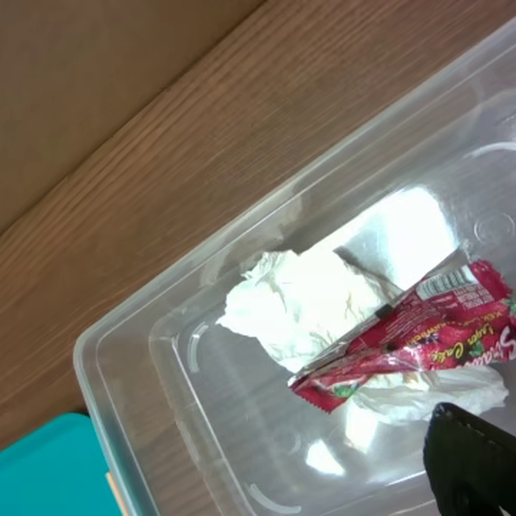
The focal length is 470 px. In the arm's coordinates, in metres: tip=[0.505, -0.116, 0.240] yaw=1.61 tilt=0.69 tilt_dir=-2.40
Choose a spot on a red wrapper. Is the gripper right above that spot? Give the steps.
Red wrapper: pixel (455, 324)
Spot straight below the gripper: (359, 341)
Offset right in the image ≈ 0.047 m
Offset up in the image ≈ 0.011 m
Image right, in the arm's axes = (cos(yaw), sin(yaw)) = (cos(1.61), sin(1.61)) = (-0.039, 0.999)
Image up, in the arm's axes = (-sin(yaw), cos(yaw)) = (-0.999, -0.039)
Move = offset right * image right + offset up * image up = 0.047 * (-0.039, 0.999) + 0.011 * (-0.999, -0.039) = (-0.013, 0.047) m
Goal = tip + move = (0.505, -0.116) + (-0.013, 0.047) = (0.492, -0.069) m
Length of the move = sqrt((-0.013)^2 + 0.047^2) = 0.049 m
Lined up (within 0.02 m)? 0.049 >= 0.02, so no
